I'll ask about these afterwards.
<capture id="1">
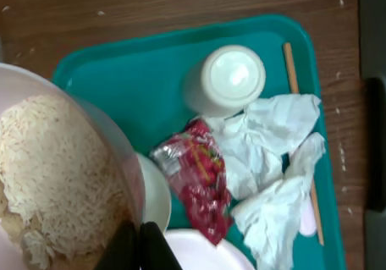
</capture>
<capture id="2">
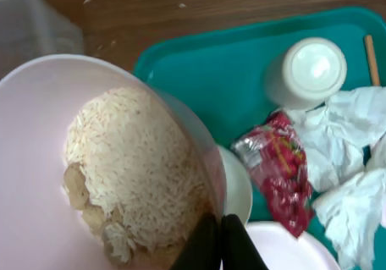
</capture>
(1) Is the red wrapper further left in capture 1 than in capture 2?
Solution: Yes
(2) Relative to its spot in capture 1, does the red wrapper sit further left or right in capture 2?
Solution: Right
